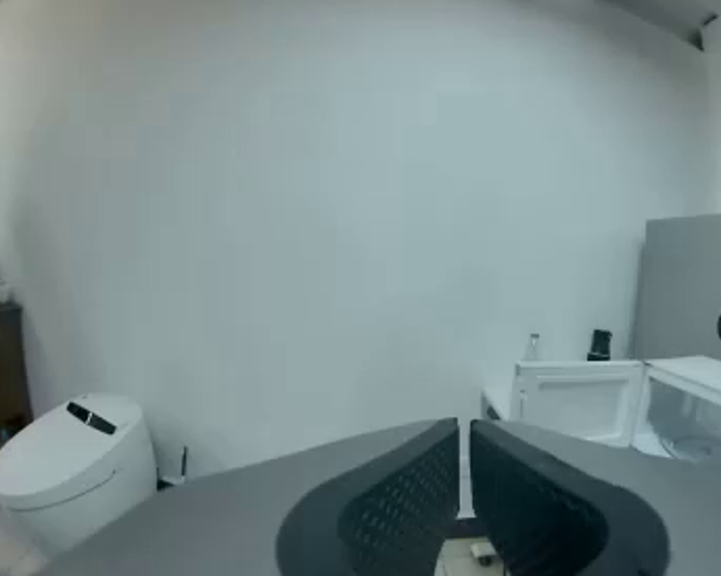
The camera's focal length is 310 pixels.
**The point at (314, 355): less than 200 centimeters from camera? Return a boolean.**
true

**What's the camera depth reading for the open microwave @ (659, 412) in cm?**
57.2 centimeters

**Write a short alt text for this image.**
A robot gripper's view of a plain pale wall with a white toilet on the left and a white microwave on the right.

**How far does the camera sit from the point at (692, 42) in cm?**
82.6 centimeters

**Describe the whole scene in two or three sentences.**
A large, bare, pale wall fills most of the view, with dark gripper fingers at the bottom centre. A white toilet with a dark panel on top stands at the lower left, near part of a brown piece of furniture. At the lower right are a white microwave, a clear bottle-like object, a small black object and a grey panel.

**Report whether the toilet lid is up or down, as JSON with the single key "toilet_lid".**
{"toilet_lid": "down"}

